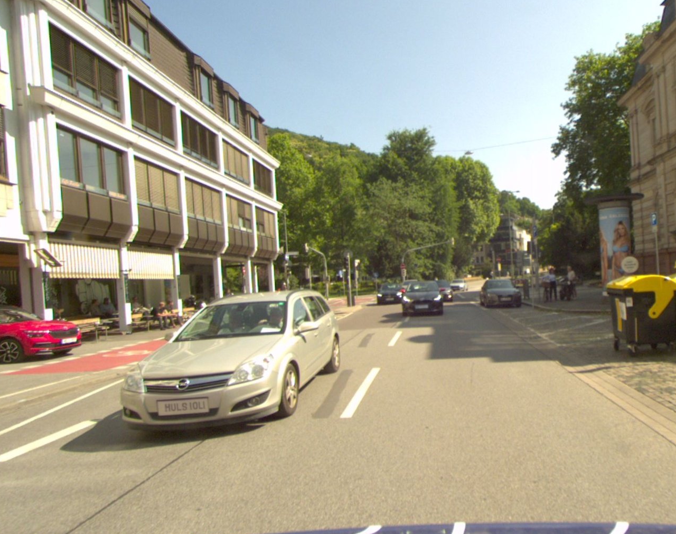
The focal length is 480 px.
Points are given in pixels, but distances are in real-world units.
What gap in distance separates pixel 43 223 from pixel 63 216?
2.17ft

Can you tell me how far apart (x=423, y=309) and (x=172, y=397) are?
14.9 m

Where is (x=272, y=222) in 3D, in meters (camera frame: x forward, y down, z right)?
(39.07, -3.34, -4.23)

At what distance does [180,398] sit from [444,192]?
72.1 meters

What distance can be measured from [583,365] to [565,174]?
36.2 metres

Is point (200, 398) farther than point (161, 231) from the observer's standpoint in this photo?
No

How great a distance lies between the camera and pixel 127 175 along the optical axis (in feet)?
72.0

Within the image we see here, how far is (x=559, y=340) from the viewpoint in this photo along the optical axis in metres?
11.0

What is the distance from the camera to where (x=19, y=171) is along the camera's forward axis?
18.0 meters

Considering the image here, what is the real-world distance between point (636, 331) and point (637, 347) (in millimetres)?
290

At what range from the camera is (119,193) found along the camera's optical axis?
21.9 metres

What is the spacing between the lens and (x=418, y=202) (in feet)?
227

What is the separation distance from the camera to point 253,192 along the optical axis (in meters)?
34.0

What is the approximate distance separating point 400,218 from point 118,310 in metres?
46.5

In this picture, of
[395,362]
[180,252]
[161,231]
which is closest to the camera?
[395,362]

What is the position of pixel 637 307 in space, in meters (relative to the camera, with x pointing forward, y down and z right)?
(7.32, 0.68, 5.19)

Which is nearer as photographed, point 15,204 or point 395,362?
point 395,362

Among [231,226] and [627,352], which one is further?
[231,226]

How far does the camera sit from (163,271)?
2495cm

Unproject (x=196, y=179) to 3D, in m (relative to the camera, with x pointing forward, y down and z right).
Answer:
(27.35, -4.37, -6.60)

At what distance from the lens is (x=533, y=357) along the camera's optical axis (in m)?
9.11

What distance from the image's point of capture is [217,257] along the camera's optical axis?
30.3 meters

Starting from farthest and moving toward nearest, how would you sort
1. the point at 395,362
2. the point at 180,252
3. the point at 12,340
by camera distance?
1. the point at 180,252
2. the point at 12,340
3. the point at 395,362
